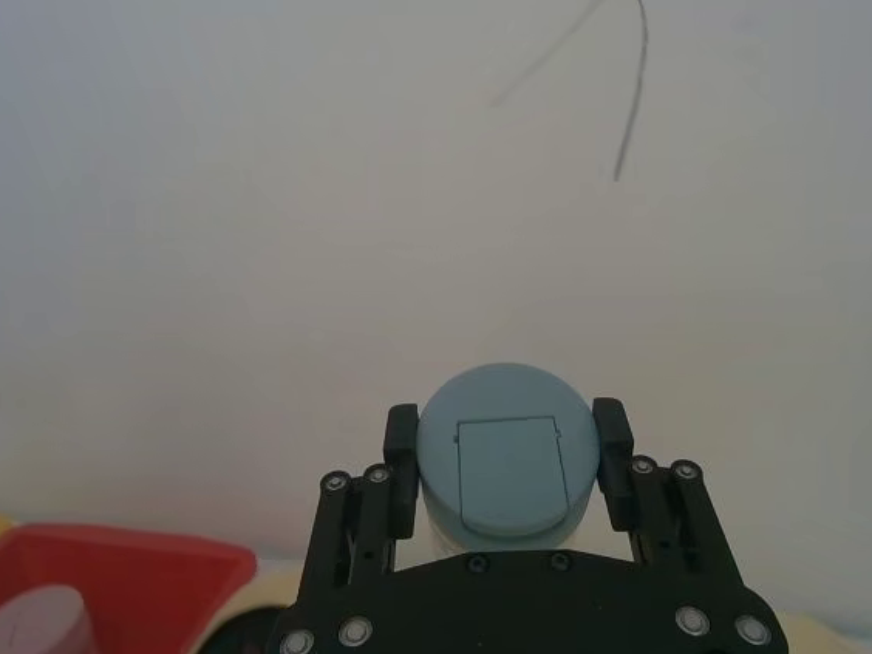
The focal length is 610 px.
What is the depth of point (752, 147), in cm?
35.2
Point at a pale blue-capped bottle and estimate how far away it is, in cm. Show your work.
Position in the image: (500, 450)
Edge pixels: (416, 455), (599, 455)
Apparent size = 599 - 416 = 183 px
Physical size ~ 4.4 cm
Distance = focal length * physical size / apparent size = 610 * 4.4 / 183 = 14.7 cm
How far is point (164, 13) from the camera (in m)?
0.378
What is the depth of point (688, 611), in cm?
9.9
